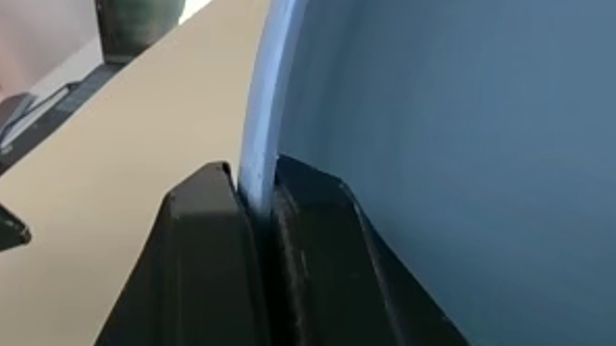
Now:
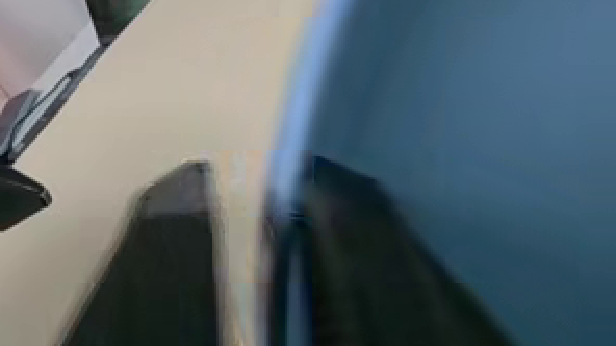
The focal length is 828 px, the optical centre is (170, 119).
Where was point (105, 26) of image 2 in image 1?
[111, 43]
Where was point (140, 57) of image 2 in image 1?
[148, 91]
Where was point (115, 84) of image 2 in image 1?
[116, 113]
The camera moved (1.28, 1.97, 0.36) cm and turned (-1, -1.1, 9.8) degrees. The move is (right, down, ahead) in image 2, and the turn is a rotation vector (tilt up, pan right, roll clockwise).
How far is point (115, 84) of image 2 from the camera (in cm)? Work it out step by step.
Match in image 1: (116, 113)
Lens distortion: small
Corrected for the turn = (116, 113) rotated by (1, 1.1, -9.8) degrees = (130, 107)
Parallax in y = 107 − 84 = 23 px
Pixels from centre = 107 − 119 = -12 px
Depth = (focal length × move down − pixels from centre × move ahead) ÷ parallax = (828 × 1.97 − (-12) × 0.36) ÷ 23 = (1631.16 − (-4.32)) ÷ 23 = 1635.48 ÷ 23 = 71.1 cm
